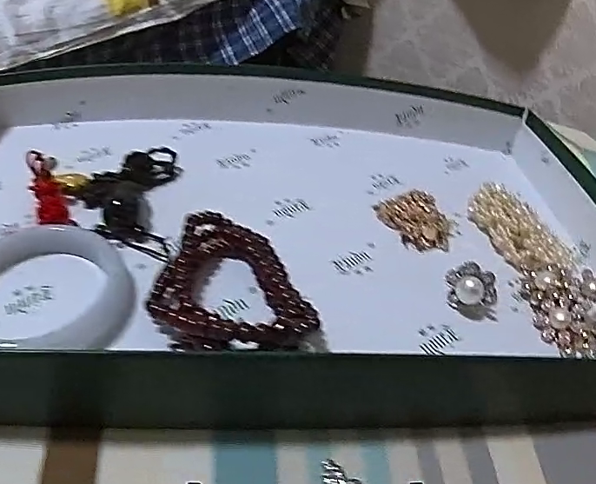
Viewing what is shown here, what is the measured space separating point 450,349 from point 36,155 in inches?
7.60

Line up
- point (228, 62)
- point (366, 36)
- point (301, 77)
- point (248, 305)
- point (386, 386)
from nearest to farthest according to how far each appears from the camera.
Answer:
point (386, 386) < point (248, 305) < point (301, 77) < point (228, 62) < point (366, 36)

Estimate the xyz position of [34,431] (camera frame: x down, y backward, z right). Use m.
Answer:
(0.052, -0.137, -0.078)

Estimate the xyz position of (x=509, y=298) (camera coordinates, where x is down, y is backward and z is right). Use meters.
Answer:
(0.021, -0.215, 0.090)

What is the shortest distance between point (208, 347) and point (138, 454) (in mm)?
41

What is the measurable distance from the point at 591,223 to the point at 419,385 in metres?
0.172

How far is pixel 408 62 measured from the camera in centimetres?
95.8

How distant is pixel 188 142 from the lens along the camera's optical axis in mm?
282

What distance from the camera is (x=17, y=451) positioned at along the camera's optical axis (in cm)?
13.1

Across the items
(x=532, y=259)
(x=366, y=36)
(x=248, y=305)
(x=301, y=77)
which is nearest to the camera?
(x=248, y=305)

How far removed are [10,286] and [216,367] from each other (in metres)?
0.106

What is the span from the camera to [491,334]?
7.71 inches

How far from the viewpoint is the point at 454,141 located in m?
0.329

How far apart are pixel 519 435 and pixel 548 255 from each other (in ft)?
0.325

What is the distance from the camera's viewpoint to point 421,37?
0.916 m

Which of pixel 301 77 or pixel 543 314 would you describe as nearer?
pixel 543 314

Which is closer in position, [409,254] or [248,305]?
[248,305]

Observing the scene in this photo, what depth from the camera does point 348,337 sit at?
0.184 metres

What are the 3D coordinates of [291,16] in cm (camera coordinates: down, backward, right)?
(-34.6, -76.5, -1.1)

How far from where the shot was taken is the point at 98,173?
235mm

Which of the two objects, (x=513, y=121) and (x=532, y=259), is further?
(x=513, y=121)

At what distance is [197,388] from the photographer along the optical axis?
5.19 inches

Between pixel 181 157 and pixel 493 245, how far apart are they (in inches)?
6.28
